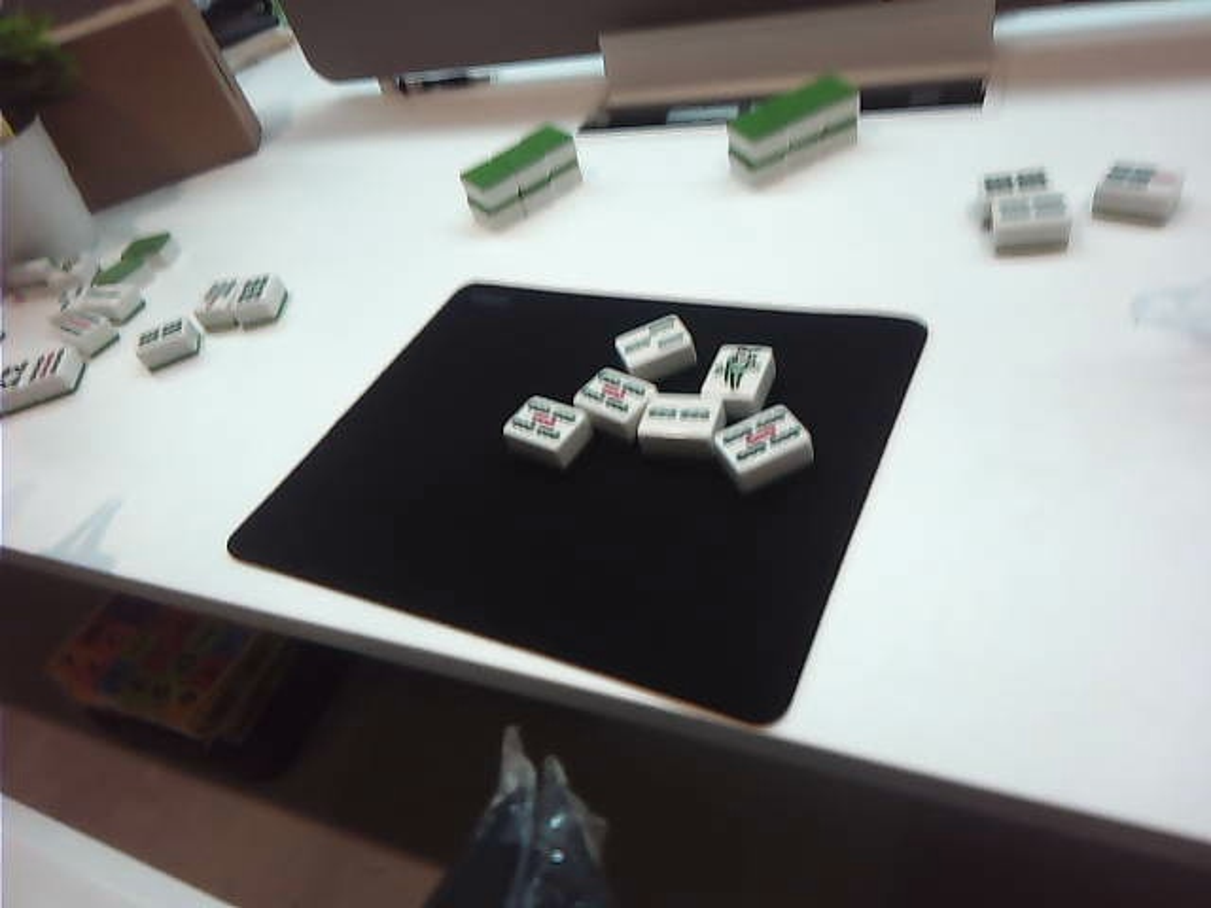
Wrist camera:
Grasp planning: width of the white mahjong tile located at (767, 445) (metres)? The true width of the white mahjong tile located at (767, 445) is 0.05 m.
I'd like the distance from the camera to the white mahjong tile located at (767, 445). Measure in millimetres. The white mahjong tile located at (767, 445) has a depth from the camera of 458 mm.
